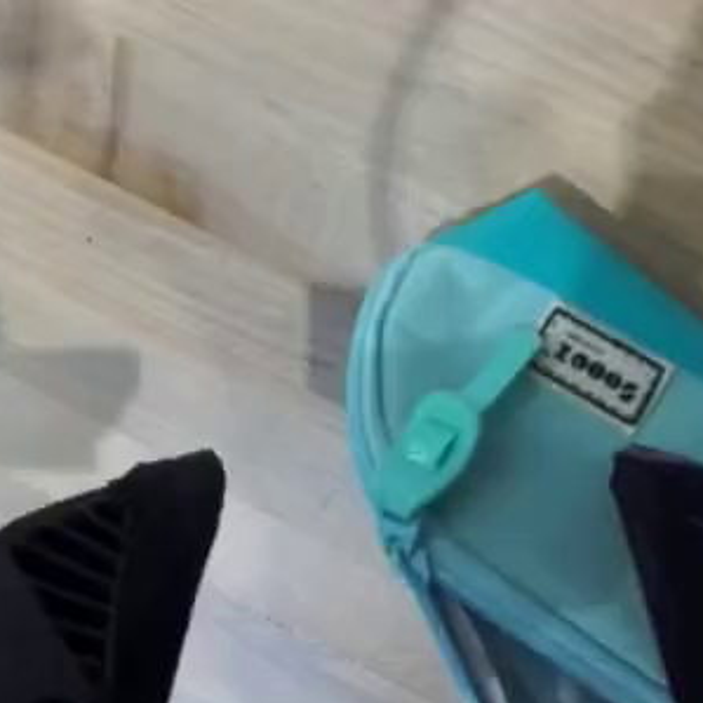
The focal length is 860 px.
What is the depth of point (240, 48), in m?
0.252
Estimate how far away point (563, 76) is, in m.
0.231
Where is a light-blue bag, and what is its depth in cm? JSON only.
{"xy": [534, 363], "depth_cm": 20.7}
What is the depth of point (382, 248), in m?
0.266
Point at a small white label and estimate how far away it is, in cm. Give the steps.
Position in the image: (607, 375)
Edges: (542, 337), (653, 398)
Apparent size = √((653 - 542)² + (398 - 337)²) = 127 px
True size ≈ 3.1 cm
Depth = focal length × true size / apparent size = 860 × 3.1 / 127 = 21.0 cm
